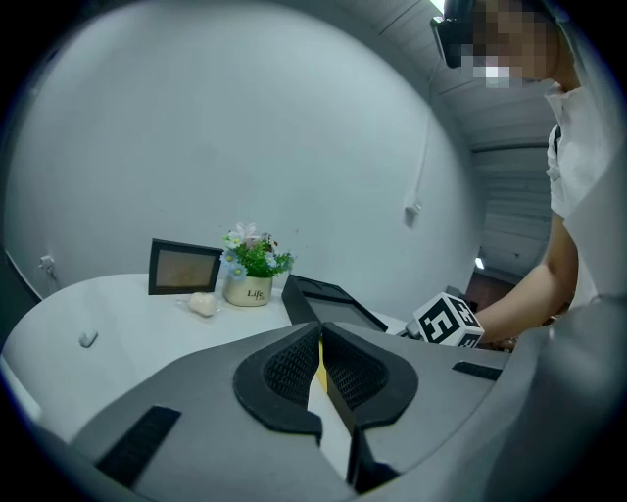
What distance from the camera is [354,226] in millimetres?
601

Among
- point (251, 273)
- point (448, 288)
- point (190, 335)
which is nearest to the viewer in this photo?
point (190, 335)

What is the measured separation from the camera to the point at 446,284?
1135mm

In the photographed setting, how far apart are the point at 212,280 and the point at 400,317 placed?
107.7 cm

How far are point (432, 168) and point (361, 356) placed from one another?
1.16 meters

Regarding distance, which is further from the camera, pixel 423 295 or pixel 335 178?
pixel 423 295

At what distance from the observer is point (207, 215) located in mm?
393

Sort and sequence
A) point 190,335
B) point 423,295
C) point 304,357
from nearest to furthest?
point 304,357, point 190,335, point 423,295

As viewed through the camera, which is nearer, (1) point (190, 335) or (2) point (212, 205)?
(1) point (190, 335)

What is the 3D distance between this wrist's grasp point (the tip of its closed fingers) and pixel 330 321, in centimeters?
21.5

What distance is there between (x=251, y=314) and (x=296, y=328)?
0.27 meters

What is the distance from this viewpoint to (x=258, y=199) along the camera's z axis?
44.5 cm

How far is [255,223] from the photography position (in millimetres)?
456

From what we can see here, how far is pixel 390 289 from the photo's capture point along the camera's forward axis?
2.550ft

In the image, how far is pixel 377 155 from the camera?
57.8 centimetres

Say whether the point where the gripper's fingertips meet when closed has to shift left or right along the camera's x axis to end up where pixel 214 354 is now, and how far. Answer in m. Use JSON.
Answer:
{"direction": "left", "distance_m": 0.059}

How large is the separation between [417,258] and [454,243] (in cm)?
63.1

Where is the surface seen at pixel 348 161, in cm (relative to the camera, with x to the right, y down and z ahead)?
(12.3, -35.4, 53.2)

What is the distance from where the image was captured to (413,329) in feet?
0.61

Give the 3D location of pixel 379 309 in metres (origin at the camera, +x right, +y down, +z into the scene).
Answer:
(0.355, 0.338, 0.777)

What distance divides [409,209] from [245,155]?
77.5 centimetres

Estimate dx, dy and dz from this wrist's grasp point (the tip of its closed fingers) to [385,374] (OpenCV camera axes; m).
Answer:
(0.022, 0.000, -0.060)

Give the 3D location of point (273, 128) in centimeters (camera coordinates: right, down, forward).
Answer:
(-14.7, -41.1, 40.9)

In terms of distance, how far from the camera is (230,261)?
274 mm

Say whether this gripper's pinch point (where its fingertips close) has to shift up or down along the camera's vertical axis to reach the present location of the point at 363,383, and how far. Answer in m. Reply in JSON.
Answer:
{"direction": "down", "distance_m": 0.018}

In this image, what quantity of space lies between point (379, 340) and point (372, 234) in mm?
625
